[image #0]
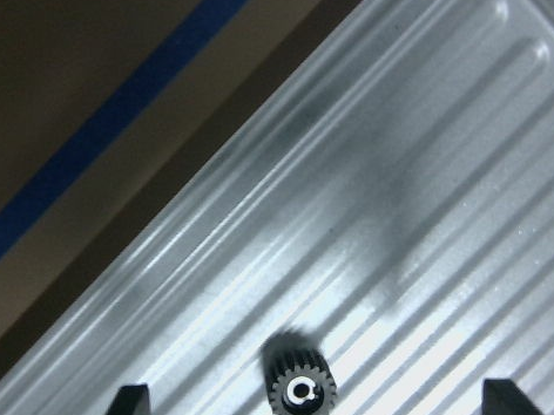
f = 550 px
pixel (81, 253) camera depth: 17.1 centimeters
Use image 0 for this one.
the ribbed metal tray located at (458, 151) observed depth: 17.3 centimeters
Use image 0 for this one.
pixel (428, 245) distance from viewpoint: 17.7 centimeters
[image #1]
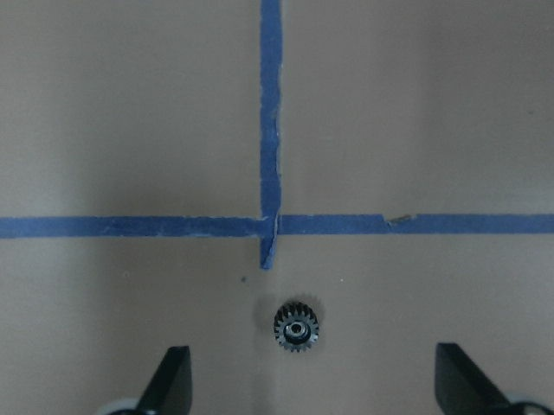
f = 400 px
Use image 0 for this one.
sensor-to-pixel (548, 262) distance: 18.1 centimeters
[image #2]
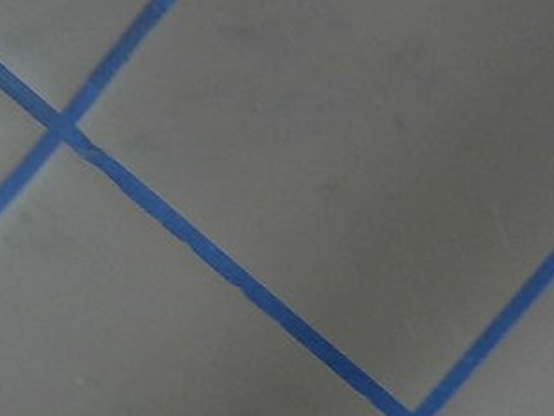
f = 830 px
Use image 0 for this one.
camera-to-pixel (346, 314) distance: 17.8 centimeters
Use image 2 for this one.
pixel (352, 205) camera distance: 43.3 centimeters
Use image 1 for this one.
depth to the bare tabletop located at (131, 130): 18.5 centimeters
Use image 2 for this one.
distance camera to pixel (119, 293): 42.9 centimeters
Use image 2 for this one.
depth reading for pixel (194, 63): 42.4 centimeters
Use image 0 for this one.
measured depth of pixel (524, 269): 18.1 centimeters
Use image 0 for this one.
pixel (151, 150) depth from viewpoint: 16.8 centimeters
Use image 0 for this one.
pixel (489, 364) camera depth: 18.5 centimeters
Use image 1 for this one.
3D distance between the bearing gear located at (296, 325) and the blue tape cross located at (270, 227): 5.1 centimeters
